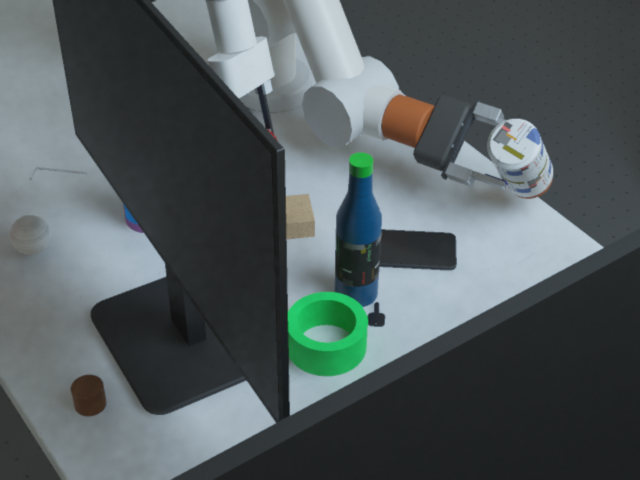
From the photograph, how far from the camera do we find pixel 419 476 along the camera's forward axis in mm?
1151

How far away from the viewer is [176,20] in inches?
82.47

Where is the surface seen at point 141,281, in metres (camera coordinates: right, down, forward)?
(-0.248, 0.058, 1.580)

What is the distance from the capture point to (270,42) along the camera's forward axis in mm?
1783

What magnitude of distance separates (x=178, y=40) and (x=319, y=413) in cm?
37.8

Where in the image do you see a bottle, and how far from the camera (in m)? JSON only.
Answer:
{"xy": [358, 235], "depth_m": 1.456}

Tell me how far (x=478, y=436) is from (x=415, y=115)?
0.60 meters

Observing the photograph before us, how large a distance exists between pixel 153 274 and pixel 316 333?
0.25 m

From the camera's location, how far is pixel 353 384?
1.01 metres

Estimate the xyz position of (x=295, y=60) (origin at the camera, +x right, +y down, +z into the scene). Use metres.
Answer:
(-0.041, -0.299, 1.892)

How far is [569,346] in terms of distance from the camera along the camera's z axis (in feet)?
3.89

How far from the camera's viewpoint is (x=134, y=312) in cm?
152.1

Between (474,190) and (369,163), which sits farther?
(474,190)

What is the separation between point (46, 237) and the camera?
159.7 cm

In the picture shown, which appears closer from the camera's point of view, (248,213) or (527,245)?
(248,213)

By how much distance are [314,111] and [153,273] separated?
34.5 centimetres

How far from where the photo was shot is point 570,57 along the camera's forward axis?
3.55 m

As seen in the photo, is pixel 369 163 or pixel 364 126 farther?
pixel 364 126

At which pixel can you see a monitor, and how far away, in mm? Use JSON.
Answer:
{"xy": [185, 208], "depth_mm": 1244}
